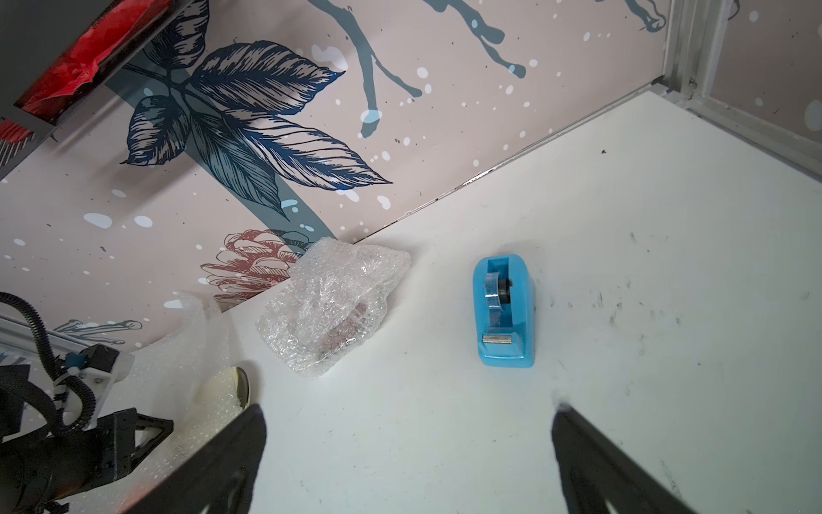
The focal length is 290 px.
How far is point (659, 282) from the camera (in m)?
0.261
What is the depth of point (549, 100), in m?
0.424
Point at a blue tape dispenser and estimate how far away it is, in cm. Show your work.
Location: (504, 312)
Endpoints: (475, 314), (534, 310)
Size in the image = √((534 - 475)² + (314 - 310)²) = 59 px
Real size ≈ 5.5 cm
Depth = focal length · real size / size in the image = 290 · 5.5 / 59 = 27.0 cm
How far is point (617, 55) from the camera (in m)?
0.394
